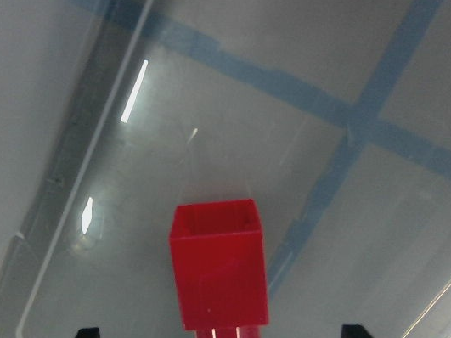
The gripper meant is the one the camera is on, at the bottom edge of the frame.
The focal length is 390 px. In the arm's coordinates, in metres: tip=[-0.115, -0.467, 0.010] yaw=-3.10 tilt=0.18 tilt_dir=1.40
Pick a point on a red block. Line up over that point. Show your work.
Red block: pixel (219, 273)
Where the gripper would land: (218, 334)
Offset right in the picture ≈ 0.000 m
Offset up in the picture ≈ 0.038 m
Picture right, in the arm's axes = (cos(yaw), sin(yaw)) = (cos(-3.10), sin(-3.10)) = (-0.999, -0.042)
Picture up, in the arm's axes = (-sin(yaw), cos(yaw)) = (0.042, -0.999)
Move = offset right * picture right + offset up * picture up = 0.000 * (-0.999, -0.042) + 0.038 * (0.042, -0.999) = (0.002, -0.038) m
Goal = tip + move = (-0.115, -0.467) + (0.002, -0.038) = (-0.113, -0.505) m
Length of the move = sqrt(0.002^2 + (-0.038)^2) = 0.038 m
Lined up before moving (within 0.02 m)? 0.038 >= 0.02, so no
